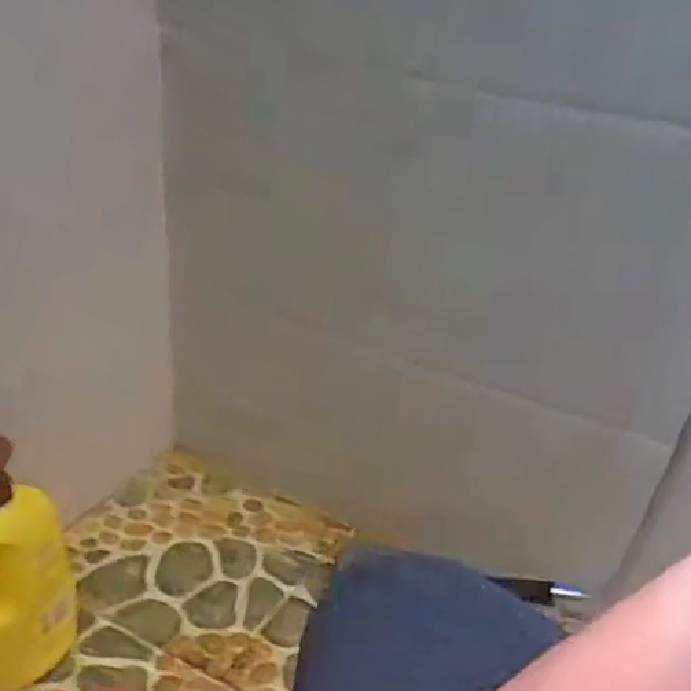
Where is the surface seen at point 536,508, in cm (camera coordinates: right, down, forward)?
(21.1, 18.2, 91.6)

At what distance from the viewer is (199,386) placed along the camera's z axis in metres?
1.175

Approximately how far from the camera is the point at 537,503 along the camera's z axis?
2.989 feet

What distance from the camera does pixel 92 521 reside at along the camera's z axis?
1147 millimetres

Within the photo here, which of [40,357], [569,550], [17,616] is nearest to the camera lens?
[17,616]

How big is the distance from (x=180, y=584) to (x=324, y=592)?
186mm

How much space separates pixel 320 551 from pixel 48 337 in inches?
17.85

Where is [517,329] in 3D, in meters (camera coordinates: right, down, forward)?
(0.203, -0.018, 0.996)

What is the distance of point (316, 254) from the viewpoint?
99.2 cm

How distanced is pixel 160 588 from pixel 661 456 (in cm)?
62.2

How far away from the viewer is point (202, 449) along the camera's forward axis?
125.3cm

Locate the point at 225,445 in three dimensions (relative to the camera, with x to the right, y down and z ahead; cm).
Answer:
(-18.1, 15.3, 125.3)

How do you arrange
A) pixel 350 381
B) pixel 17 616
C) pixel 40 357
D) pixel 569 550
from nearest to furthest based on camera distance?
pixel 17 616, pixel 569 550, pixel 40 357, pixel 350 381

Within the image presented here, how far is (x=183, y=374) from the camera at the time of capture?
1155 mm

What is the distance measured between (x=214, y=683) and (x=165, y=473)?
0.403 m

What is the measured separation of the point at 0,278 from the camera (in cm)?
94.6

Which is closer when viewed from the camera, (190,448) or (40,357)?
(40,357)

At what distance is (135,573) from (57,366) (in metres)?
0.288

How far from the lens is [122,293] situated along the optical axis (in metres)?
1.015

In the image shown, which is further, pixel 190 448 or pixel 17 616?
pixel 190 448

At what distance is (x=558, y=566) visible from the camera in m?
0.945

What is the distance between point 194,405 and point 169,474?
12.1 cm

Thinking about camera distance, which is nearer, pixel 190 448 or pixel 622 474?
pixel 622 474
